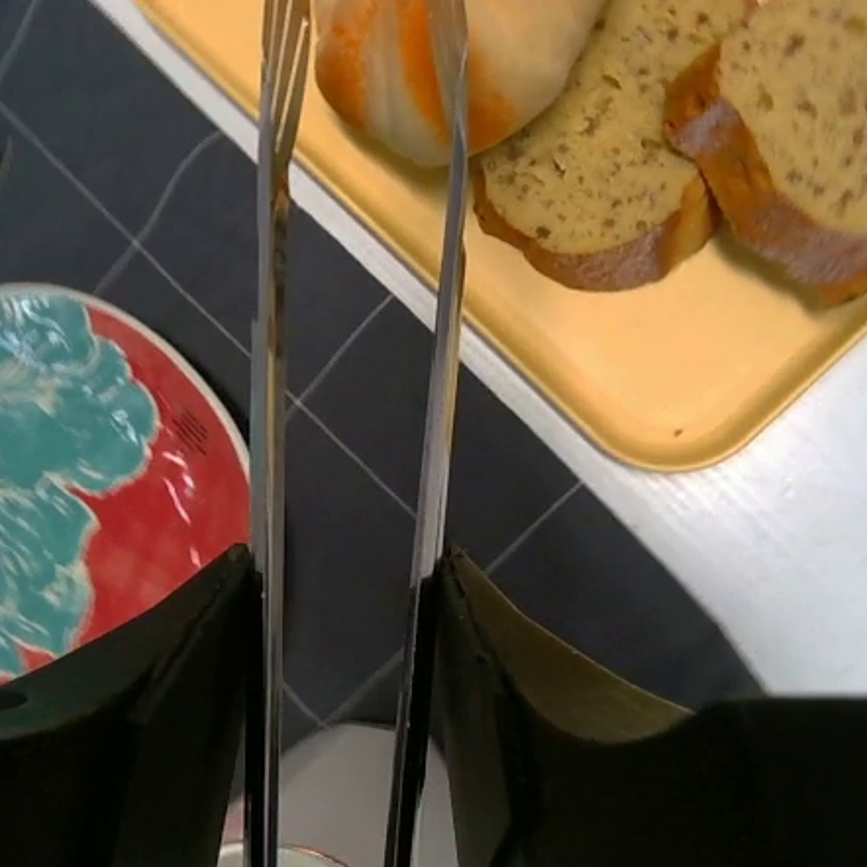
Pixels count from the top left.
Input: How far would the fingers have to move in a straight line to touch the yellow tray at [673, 371], in centimeters? Round it. Return JSON.
Output: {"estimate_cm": 17}
